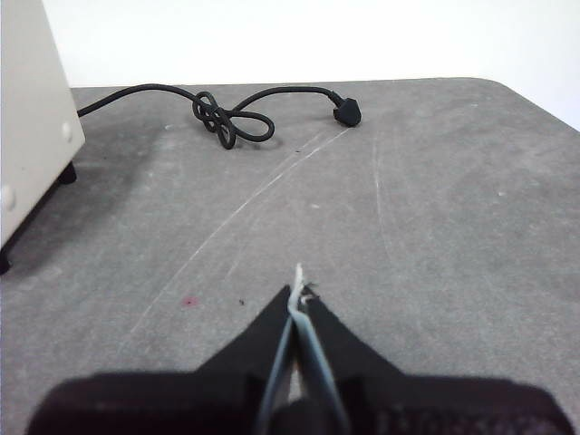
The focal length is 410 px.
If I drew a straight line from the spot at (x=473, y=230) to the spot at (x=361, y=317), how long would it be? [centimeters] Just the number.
14.5
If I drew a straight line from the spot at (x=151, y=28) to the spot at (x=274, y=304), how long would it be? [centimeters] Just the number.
66.5
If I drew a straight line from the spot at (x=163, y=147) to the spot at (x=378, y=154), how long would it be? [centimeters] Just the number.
25.9
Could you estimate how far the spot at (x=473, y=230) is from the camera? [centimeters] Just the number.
35.2
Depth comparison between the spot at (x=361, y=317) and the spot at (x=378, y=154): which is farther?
spot at (x=378, y=154)
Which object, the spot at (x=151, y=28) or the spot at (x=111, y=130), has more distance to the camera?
spot at (x=151, y=28)
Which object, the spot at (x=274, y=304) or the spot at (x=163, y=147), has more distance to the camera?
spot at (x=163, y=147)
